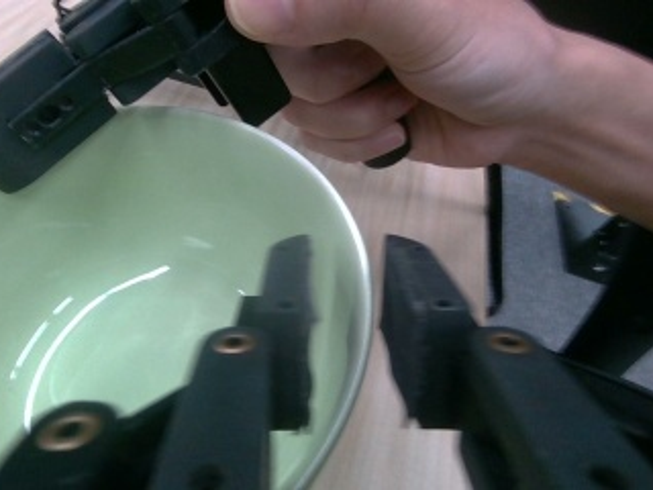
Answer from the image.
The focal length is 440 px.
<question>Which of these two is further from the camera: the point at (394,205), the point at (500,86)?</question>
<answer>The point at (394,205) is farther.</answer>
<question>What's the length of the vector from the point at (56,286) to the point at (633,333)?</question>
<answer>Straight line: 17.0 inches.</answer>
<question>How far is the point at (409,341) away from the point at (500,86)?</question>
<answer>About 3.8 inches apart.</answer>
